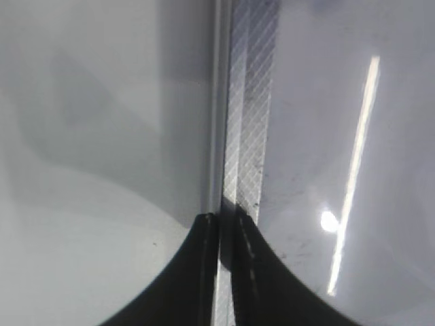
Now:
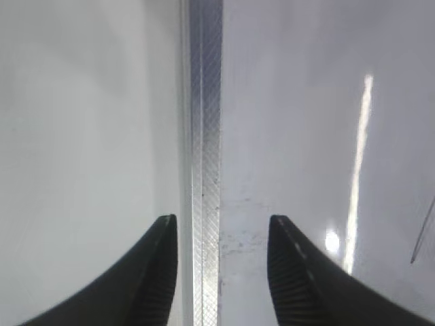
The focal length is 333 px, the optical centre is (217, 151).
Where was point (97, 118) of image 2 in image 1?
[72, 52]
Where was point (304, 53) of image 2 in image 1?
out of view
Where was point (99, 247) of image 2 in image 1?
[78, 255]
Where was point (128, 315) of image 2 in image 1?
on the gripper
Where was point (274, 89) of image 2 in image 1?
[356, 24]
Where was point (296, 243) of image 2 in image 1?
on the gripper
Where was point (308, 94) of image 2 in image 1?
[401, 36]
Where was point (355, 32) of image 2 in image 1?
out of view
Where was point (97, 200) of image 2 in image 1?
[74, 187]
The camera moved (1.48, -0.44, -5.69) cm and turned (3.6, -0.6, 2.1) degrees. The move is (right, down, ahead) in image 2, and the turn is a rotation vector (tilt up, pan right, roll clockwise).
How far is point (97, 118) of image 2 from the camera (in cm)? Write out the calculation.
Same point in image 1: (72, 52)
Lens distortion: small
With the camera's turn undone = (72, 52) rotated by (-3.6, 0.6, -2.1) degrees = (75, 80)
Disparity in y = 80 − 118 = -38 px
Pixels from centre = 80 − 151 = -71 px
Depth = (focal length × move down − pixels from centre × move ahead) ÷ disparity = (333 × (-0.44) − (-71) × (-5.69)) ÷ (-38) = (-146.52 − 403.99) ÷ (-38) = -550.51 ÷ (-38) = 14.5 cm
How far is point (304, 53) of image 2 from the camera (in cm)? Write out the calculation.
Same point in image 1: out of view, so can't triangulate
Depth ≈ 16.2 cm
